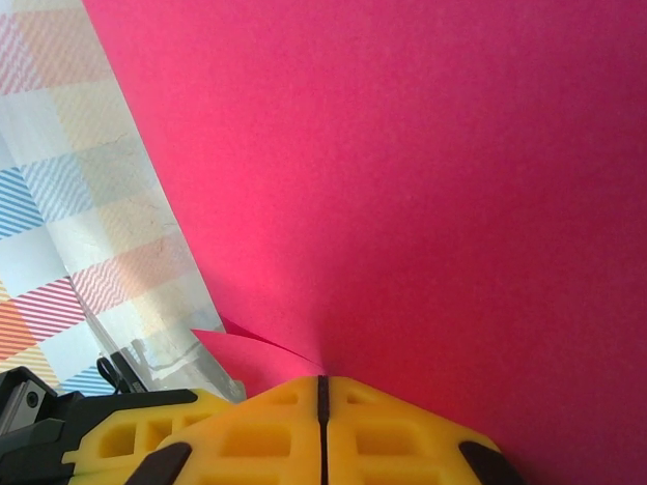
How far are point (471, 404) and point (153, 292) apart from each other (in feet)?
0.57

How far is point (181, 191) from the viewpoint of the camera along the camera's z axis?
101 mm

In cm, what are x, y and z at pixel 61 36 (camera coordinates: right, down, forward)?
(-9.5, -7.5, 14.6)

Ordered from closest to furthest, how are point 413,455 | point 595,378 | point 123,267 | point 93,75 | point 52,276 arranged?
point 595,378
point 413,455
point 93,75
point 123,267
point 52,276

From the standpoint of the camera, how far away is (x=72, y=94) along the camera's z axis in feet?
0.55

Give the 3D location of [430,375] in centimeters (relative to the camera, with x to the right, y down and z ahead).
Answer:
(1.8, 2.2, 6.8)

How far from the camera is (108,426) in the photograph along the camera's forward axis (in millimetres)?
124

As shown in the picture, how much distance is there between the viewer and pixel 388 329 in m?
0.07

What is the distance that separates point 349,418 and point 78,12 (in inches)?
5.48

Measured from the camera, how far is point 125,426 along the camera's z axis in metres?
0.13

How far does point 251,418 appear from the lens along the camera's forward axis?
70mm

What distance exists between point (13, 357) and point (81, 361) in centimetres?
9.6

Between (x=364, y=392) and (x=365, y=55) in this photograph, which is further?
(x=364, y=392)

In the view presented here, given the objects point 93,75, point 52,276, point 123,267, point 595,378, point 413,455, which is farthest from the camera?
point 52,276

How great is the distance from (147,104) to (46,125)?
0.655 ft

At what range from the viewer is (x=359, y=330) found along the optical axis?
0.08 meters

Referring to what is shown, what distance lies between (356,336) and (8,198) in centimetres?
62.8

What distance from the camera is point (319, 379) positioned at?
8.5 cm

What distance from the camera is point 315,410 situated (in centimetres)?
7.2

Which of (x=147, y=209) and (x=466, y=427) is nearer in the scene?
(x=466, y=427)

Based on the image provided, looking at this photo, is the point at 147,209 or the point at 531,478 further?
the point at 147,209

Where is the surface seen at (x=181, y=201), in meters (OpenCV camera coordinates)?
(-0.036, -0.010, 0.103)

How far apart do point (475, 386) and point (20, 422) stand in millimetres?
154
